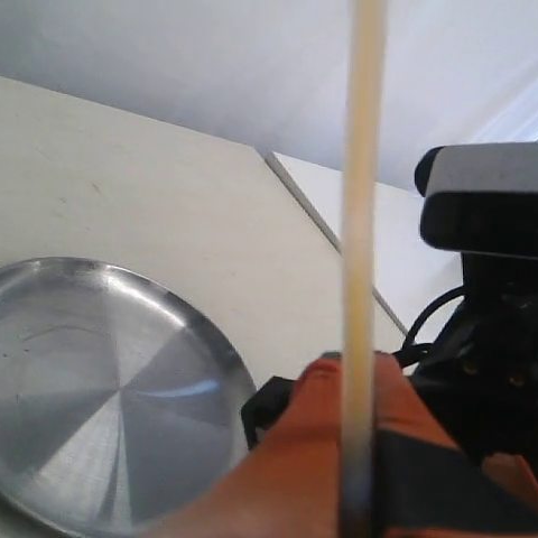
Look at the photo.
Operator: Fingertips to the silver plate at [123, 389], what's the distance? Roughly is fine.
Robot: 15 in.
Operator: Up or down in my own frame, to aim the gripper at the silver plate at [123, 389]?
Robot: Down.
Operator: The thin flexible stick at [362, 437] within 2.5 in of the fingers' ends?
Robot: Yes.
